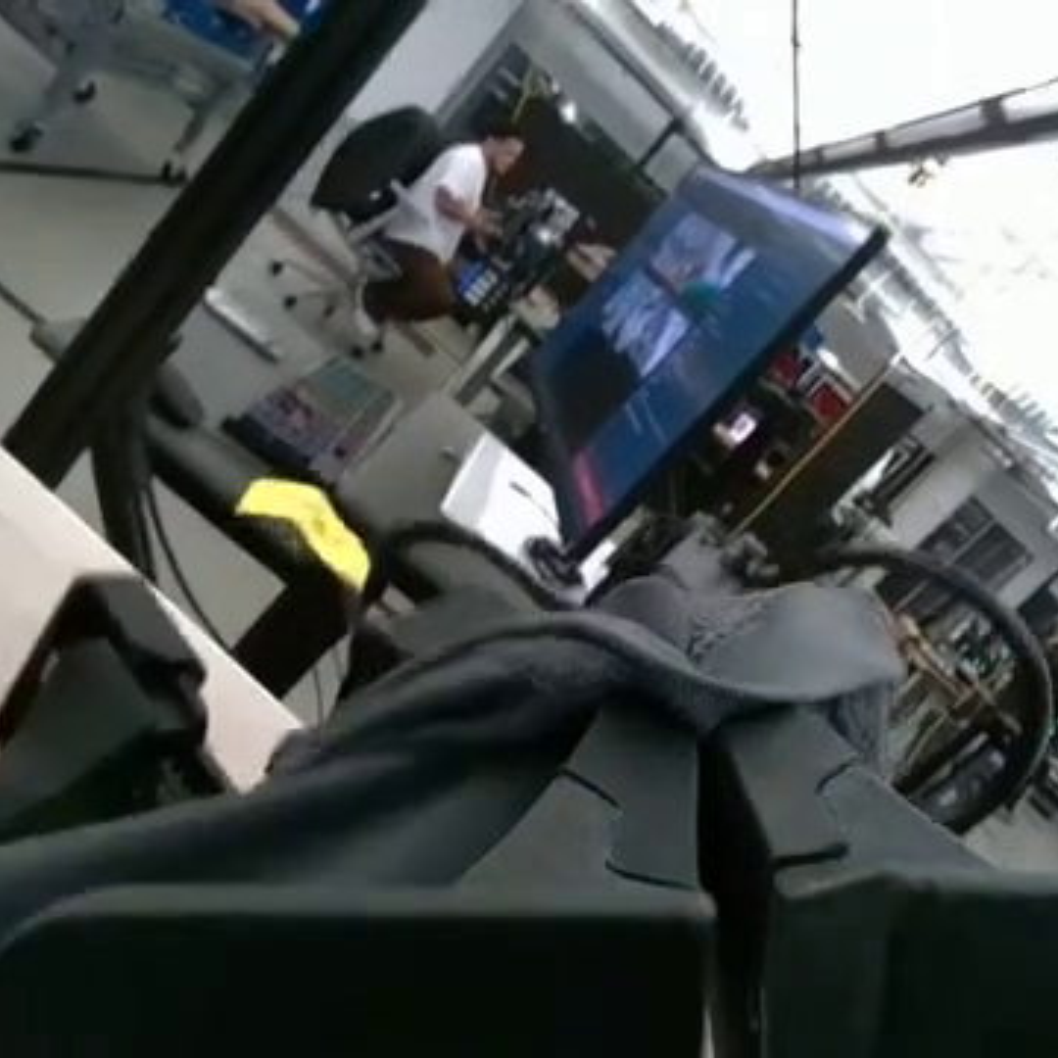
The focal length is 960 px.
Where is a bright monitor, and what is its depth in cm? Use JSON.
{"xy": [689, 310], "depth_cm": 107.5}
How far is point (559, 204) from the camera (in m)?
4.501
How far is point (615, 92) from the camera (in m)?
4.518
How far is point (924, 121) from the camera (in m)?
3.304
